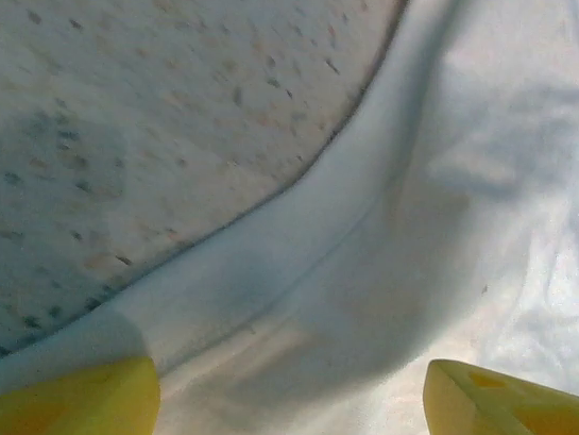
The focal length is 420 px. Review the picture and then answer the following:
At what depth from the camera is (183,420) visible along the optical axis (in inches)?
3.95

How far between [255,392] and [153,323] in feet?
0.116

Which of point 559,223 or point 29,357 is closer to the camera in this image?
point 29,357

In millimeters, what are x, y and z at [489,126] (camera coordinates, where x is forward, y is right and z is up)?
(141, 68, 31)

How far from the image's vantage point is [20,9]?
0.253ft

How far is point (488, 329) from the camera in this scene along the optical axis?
154mm

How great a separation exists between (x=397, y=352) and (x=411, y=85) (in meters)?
0.083

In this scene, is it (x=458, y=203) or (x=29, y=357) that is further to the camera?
(x=458, y=203)

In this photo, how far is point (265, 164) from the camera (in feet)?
0.343

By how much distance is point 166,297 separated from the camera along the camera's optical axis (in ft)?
0.314

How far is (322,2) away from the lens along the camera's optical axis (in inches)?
4.25

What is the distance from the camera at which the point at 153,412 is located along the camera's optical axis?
0.302 feet

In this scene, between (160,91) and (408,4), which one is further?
(408,4)

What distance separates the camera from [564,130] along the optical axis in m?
0.163

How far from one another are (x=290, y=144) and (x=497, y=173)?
0.081 m

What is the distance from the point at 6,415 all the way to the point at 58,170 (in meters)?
0.045

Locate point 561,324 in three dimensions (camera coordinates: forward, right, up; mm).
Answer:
(183, 121, -48)
